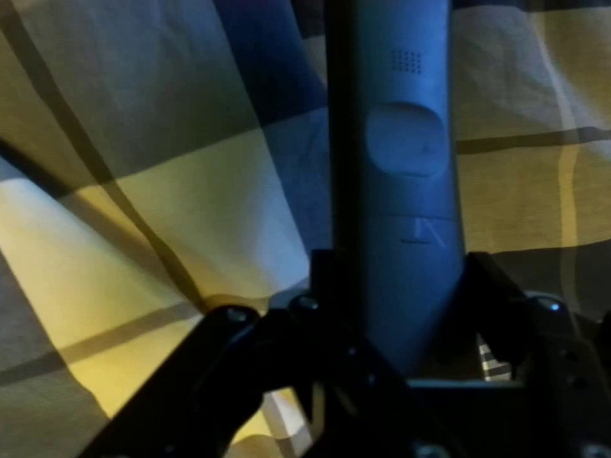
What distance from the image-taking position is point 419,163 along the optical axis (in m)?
0.148

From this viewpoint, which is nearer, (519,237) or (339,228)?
(339,228)

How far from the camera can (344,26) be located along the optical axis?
5.97 inches

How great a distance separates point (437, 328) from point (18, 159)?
7.52 inches

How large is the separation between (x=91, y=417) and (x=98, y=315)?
0.053 metres

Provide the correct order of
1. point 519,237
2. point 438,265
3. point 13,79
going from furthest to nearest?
point 519,237
point 13,79
point 438,265

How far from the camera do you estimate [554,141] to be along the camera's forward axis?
0.928 feet

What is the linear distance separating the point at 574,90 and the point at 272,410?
26.3cm

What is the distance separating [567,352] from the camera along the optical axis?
0.096 metres

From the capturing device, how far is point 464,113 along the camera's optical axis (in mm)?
278

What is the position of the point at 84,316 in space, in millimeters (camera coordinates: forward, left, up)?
(211, 99, -39)

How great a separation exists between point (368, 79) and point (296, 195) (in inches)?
3.57

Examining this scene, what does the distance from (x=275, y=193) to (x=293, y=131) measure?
0.102 ft

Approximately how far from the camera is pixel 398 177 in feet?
0.480

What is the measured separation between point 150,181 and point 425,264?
13.1 cm

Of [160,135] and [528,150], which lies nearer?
[160,135]

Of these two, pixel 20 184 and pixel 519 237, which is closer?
pixel 20 184

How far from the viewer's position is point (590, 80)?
29.0 cm

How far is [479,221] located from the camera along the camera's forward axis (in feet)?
0.989

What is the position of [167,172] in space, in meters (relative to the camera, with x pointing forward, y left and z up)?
(0.211, 0.062, 0.026)

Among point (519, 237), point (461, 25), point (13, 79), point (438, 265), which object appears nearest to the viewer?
point (438, 265)

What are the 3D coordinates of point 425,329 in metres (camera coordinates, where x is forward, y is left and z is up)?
(0.143, -0.037, -0.031)

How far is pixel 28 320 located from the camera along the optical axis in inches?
8.09
